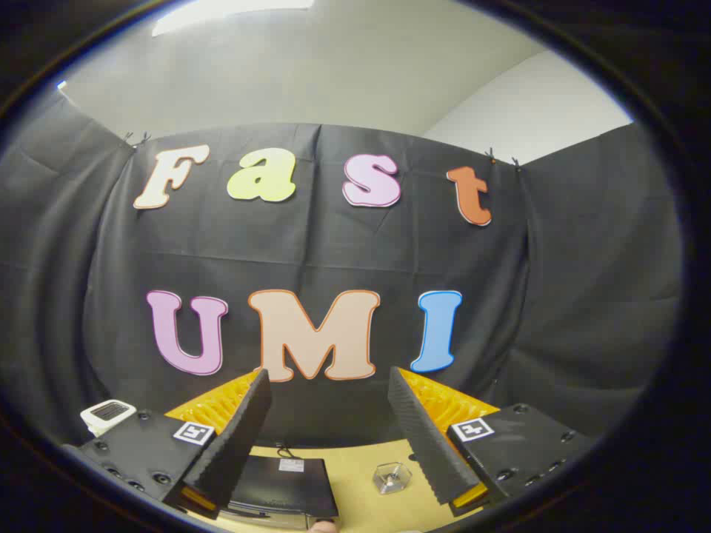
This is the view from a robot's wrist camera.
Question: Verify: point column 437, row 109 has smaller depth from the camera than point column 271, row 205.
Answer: no

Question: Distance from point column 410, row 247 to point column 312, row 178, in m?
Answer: 0.401 m

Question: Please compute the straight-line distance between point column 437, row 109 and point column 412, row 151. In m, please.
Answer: 1.566 m

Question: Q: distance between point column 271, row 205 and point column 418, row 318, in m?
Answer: 0.594 m

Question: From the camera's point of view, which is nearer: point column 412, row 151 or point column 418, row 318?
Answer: point column 418, row 318

